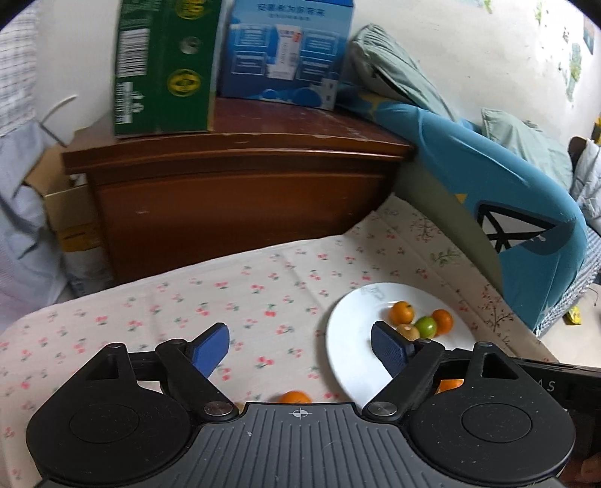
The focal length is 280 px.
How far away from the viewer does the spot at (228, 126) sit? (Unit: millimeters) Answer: 307 millimeters.
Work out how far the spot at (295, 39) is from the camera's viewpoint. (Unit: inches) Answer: 16.4 inches.
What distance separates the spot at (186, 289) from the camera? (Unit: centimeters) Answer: 31.6 centimeters.
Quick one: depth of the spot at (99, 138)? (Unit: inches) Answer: 9.8 inches.
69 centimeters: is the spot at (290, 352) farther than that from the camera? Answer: No.
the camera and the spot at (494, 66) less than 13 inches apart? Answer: No.
